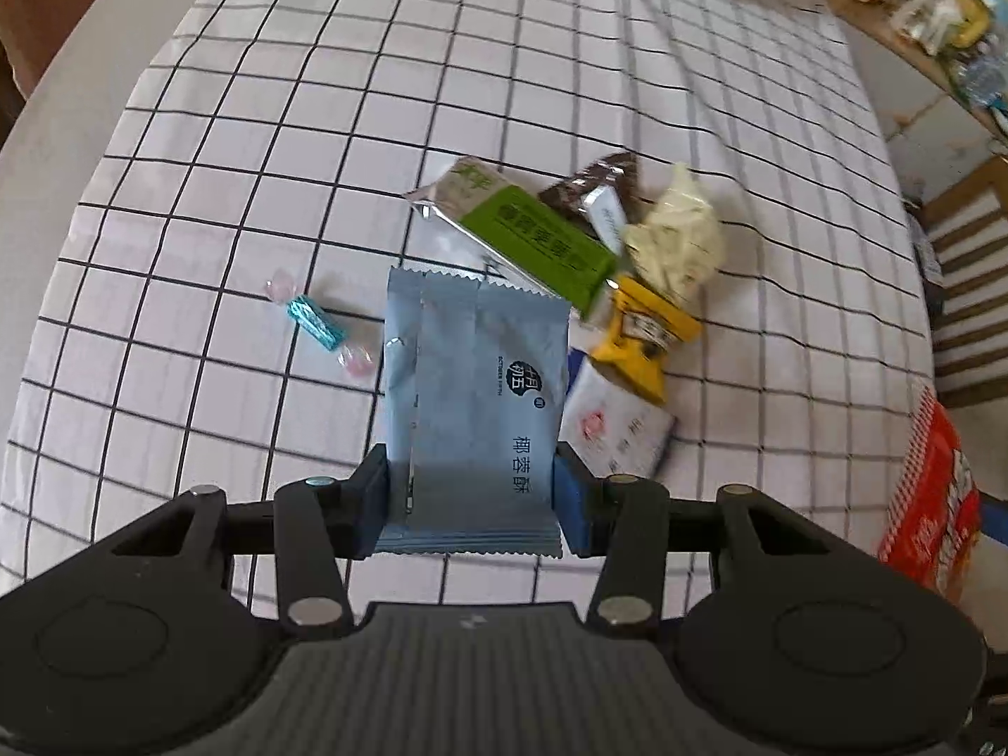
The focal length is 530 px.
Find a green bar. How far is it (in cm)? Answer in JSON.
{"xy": [533, 227], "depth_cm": 28.1}
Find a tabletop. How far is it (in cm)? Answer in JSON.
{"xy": [407, 72], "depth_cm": 32.3}
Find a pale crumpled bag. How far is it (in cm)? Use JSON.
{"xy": [674, 234], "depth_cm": 26.3}
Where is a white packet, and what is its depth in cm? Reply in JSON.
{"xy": [618, 432], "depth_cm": 25.7}
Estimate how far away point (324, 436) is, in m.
0.250
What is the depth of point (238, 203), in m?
0.276
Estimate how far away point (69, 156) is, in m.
0.265
